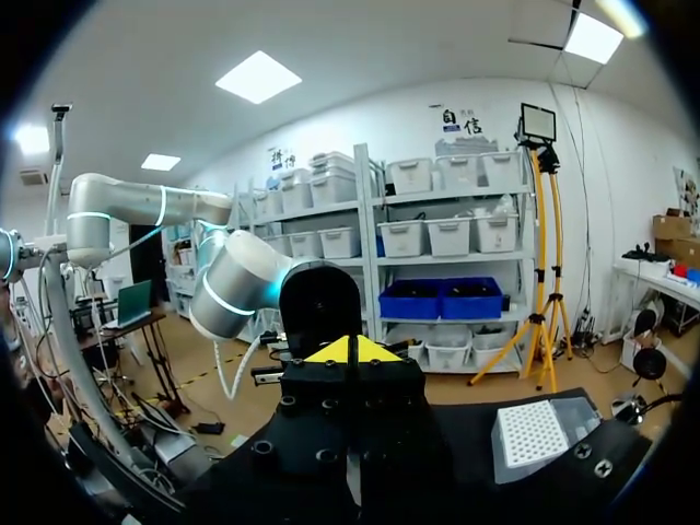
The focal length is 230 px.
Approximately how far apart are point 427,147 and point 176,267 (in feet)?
12.809

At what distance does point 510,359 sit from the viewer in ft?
4.381

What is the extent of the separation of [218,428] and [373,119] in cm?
290.4

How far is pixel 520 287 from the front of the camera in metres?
1.575

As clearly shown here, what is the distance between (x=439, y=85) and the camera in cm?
171.4

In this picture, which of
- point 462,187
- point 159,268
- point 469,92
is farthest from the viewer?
point 159,268

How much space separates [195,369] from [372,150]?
2.812 m

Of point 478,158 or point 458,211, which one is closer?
point 478,158

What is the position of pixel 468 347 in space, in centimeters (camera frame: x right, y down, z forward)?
(78.3, 63.0, 136.2)

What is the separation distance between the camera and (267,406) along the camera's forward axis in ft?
4.307

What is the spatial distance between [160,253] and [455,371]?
5.758m

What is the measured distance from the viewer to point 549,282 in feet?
4.824

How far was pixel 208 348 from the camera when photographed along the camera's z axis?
7.186 ft

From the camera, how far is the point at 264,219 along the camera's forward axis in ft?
6.610

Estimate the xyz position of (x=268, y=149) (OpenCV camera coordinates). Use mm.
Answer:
(-1109, -1367, 2602)

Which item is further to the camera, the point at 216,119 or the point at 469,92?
the point at 216,119

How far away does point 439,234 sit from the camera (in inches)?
52.75

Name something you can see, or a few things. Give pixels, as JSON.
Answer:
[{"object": "single wedge", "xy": [337, 353]}]
